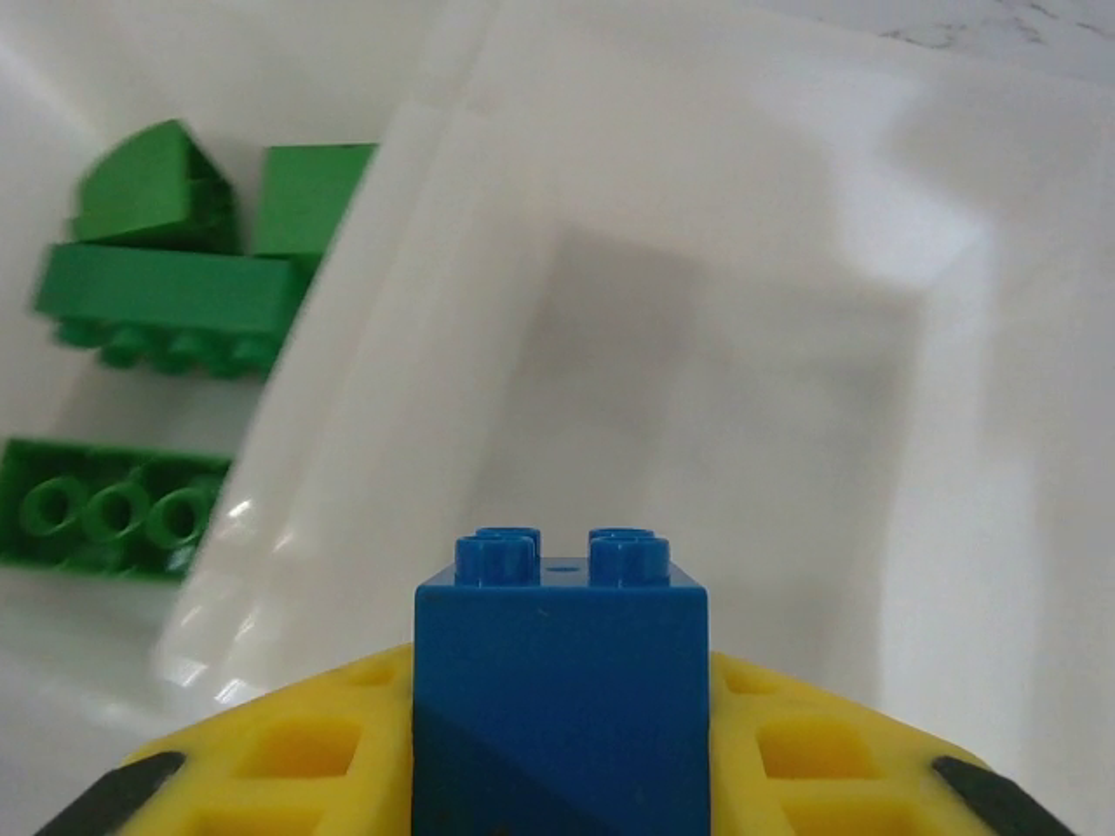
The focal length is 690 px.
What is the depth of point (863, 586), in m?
0.17
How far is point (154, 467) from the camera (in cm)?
16.7
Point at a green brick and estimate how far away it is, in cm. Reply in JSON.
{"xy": [176, 312], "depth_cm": 16.4}
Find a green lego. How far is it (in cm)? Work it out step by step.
Position in the image: (87, 509)
Opposite edges: (103, 575), (116, 449)
Size in the image = sqrt((116 - 103)^2 + (575 - 449)^2) = 127 px
Actual size: about 3.1 cm
Distance = focal length * actual size / size in the image = 690 * 3.1 / 127 = 16.8 cm
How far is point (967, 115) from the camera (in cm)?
12.7
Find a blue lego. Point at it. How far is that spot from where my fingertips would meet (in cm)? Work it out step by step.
Where the fingertips would meet: pixel (561, 688), depth: about 9.3 cm
Blue lego: pixel (563, 669), depth: about 7.2 cm
Ahead = object depth - fingertip depth = 7.2 - 9.3 = -2.1 cm
Right of the fingertips: about 0.0 cm
Down from the fingertips: about -1.0 cm
Straight-line distance = sqrt(ahead^2 + right^2 + down^2) = sqrt((-2.1)^2 + 0.0^2 + (-1.0)^2) = 2.3 cm
